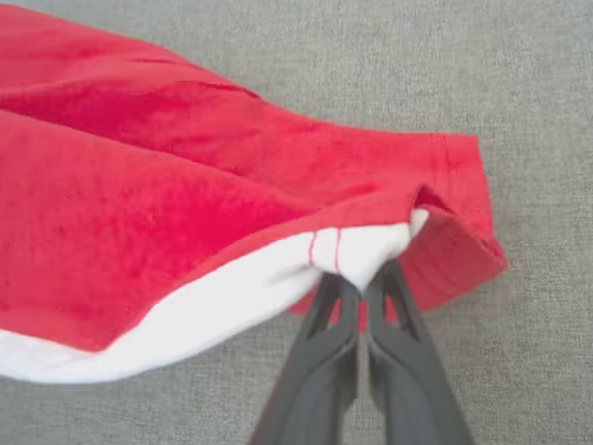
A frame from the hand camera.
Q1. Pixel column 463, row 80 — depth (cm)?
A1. roughly 20.3 cm

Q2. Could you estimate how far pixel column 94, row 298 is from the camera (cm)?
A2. roughly 15.6 cm

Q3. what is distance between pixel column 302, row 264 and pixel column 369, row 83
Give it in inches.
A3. roughly 5.5 in

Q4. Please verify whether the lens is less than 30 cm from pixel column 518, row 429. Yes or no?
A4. yes

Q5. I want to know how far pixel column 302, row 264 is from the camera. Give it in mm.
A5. roughly 103 mm

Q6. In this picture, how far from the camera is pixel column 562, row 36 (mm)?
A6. roughly 195 mm

